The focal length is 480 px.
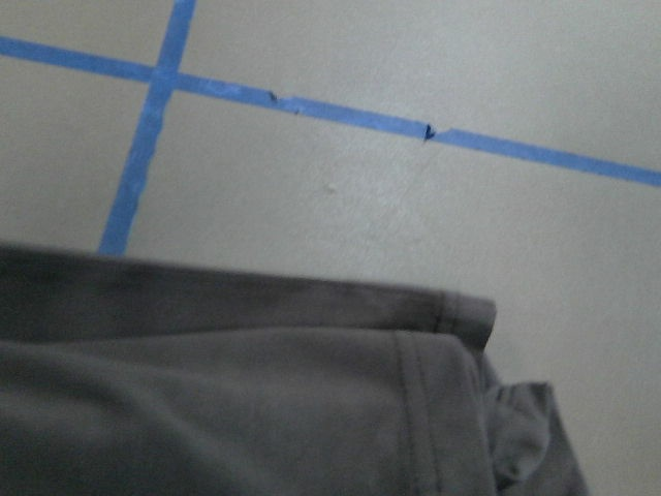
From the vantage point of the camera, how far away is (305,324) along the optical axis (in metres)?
0.180

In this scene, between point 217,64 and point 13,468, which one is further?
point 217,64

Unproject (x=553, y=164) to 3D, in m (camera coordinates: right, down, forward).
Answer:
(0.113, -0.042, 0.245)

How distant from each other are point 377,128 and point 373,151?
14 mm

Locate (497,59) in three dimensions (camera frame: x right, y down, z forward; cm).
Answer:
(9.3, -10.6, 26.9)

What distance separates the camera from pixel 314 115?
22.4 cm

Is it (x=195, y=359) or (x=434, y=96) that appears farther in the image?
(x=434, y=96)

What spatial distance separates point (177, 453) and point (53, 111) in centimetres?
14.4

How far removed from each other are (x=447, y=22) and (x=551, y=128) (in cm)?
8.5

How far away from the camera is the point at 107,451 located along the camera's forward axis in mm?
145

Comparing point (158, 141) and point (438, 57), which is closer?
point (158, 141)

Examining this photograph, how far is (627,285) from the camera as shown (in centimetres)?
22.4

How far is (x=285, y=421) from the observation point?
6.26 inches

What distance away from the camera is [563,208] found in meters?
0.234

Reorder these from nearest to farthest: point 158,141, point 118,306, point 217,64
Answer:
point 118,306
point 158,141
point 217,64

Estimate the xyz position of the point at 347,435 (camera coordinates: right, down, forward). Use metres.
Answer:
(0.005, 0.064, 0.161)

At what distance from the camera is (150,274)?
17.5 cm

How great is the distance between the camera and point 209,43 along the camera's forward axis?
22.7cm

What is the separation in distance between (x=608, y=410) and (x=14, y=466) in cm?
21.4

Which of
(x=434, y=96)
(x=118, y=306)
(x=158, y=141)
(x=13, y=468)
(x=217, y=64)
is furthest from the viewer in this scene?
(x=434, y=96)

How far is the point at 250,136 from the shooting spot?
0.692ft

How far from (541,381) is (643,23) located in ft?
0.895

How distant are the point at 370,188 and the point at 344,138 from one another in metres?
0.028
